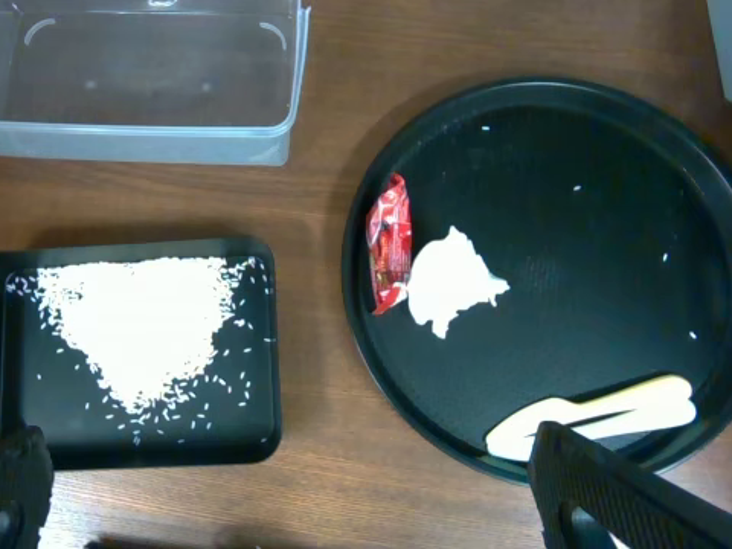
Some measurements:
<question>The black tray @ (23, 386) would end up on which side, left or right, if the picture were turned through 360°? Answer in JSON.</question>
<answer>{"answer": "left"}</answer>
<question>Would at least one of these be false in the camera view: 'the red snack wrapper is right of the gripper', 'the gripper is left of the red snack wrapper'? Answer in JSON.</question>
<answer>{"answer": "no"}</answer>
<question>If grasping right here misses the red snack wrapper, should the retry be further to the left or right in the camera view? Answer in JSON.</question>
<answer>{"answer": "right"}</answer>
